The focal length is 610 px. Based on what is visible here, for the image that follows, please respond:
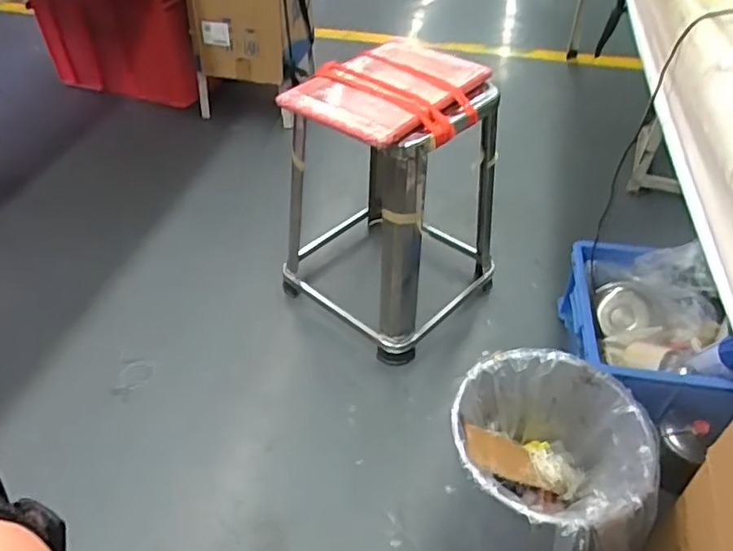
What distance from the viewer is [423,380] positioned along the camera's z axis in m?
1.286

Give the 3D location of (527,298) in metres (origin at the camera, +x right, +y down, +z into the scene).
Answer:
(0.394, 0.057, 1.497)

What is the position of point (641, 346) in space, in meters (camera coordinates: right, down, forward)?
(0.517, 0.132, 1.149)

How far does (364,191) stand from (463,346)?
2.004 ft

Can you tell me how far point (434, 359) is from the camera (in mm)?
1312

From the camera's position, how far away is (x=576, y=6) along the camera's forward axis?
8.104 ft

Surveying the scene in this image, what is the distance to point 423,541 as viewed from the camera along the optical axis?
971mm

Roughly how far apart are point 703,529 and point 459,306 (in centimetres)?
69.9

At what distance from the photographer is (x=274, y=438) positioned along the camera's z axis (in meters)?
1.177

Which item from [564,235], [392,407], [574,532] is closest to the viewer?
[574,532]

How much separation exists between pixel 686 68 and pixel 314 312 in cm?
89.7

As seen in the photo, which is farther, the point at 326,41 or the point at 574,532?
the point at 326,41

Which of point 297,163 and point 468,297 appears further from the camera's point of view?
point 468,297

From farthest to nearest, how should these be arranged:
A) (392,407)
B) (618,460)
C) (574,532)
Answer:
1. (392,407)
2. (618,460)
3. (574,532)

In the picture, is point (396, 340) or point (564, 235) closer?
point (396, 340)

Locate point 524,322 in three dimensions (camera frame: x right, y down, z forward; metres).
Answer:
(0.375, 0.112, 1.456)

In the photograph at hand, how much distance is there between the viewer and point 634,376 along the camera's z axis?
1080 mm

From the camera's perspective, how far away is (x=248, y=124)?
203.5 cm

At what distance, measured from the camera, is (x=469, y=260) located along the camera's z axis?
1.491 meters

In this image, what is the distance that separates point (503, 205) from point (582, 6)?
3.644 ft

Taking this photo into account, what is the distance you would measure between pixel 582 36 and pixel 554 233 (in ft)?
4.183

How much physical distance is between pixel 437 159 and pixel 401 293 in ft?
1.376

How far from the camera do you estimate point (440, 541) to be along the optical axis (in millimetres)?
952
